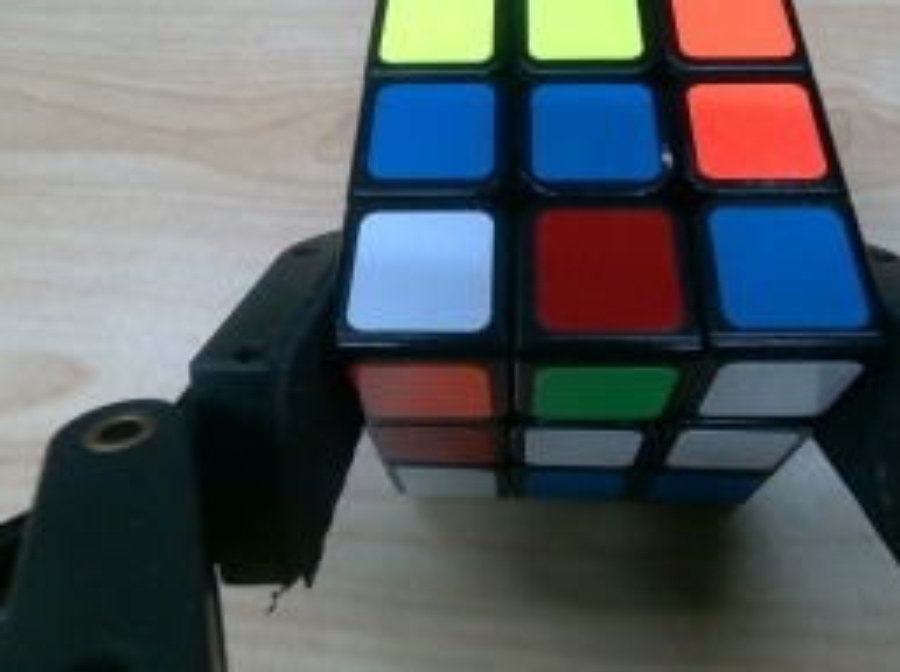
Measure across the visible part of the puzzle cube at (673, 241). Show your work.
Real span ~ 5.0 cm
Opposite edges: (344, 241), (859, 241)
Apparent span = 859 - 344 = 515 px
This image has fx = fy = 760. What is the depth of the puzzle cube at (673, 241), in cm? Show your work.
Distance from the camera = focal length * real span / apparent span = 760 * 5.0 / 515 = 7.4 cm
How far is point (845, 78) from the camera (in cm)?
16.2
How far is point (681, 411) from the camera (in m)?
0.08
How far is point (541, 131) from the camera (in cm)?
8.0
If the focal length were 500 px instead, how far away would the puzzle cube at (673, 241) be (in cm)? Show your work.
Distance from the camera = focal length * real span / apparent span = 500 * 5.0 / 515 = 4.9 cm
